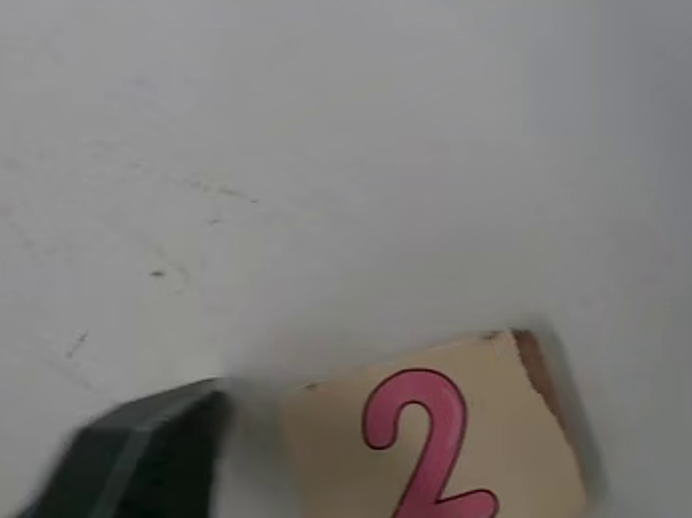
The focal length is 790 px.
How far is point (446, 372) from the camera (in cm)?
10.2
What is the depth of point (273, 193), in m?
0.104
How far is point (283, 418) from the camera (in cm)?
10.1
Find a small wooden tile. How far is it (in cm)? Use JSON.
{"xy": [430, 456], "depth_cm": 10.2}
